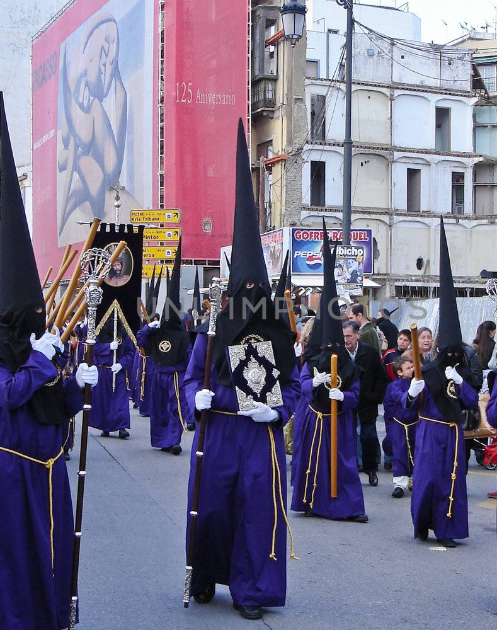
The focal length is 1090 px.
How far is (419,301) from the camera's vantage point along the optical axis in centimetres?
3240

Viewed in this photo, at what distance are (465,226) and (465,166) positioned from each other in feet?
9.59

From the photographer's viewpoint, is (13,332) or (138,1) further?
(138,1)

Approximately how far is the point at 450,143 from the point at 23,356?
46885 millimetres

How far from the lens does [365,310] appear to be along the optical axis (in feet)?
54.1

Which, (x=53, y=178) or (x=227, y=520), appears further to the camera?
(x=53, y=178)

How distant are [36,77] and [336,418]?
49.8 meters

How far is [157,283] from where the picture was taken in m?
22.1

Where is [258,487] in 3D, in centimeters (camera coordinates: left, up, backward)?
(-7, -113, -713)

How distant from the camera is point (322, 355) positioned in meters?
11.2

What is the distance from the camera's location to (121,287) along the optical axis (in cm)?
1302

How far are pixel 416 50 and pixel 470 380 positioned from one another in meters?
41.5

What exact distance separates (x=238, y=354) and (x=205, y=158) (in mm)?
34513

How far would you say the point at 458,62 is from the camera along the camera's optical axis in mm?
51256

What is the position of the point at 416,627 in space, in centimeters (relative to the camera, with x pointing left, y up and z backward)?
(-102, -191, -667)

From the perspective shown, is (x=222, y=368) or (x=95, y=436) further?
(x=95, y=436)

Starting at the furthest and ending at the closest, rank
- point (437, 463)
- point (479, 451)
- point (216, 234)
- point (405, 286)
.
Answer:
point (405, 286) → point (216, 234) → point (479, 451) → point (437, 463)

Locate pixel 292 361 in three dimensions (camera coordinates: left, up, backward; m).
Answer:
(-0.30, -0.32, -7.46)

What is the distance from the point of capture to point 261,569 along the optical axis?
23.0 feet

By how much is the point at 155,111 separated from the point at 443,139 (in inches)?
636

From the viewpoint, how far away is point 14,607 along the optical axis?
609 cm

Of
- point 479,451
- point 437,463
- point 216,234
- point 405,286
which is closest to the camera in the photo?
point 437,463

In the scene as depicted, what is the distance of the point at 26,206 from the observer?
2664 inches
